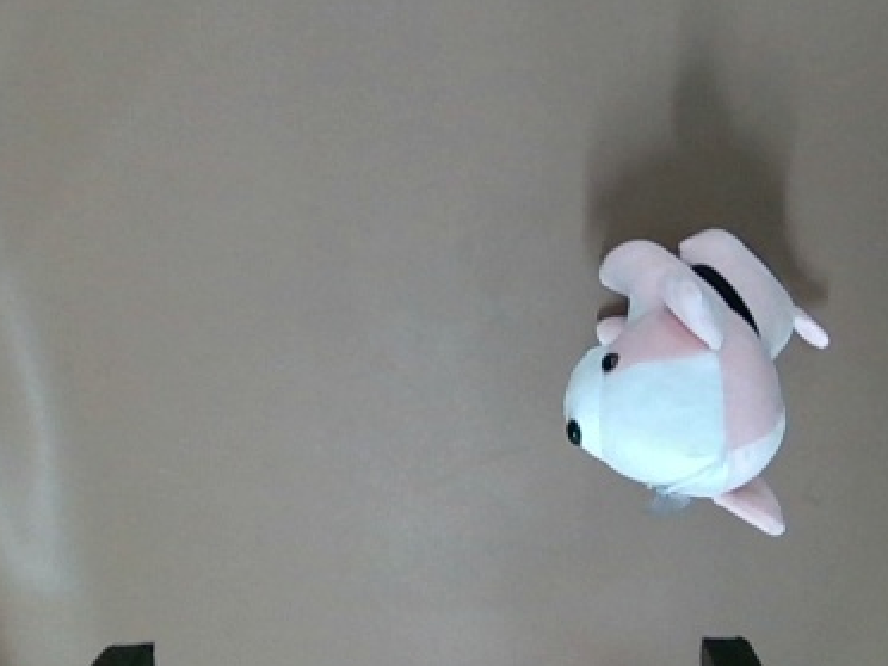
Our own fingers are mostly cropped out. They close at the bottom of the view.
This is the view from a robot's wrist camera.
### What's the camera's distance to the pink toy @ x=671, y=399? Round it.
46 cm

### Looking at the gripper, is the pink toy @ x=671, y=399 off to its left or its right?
right

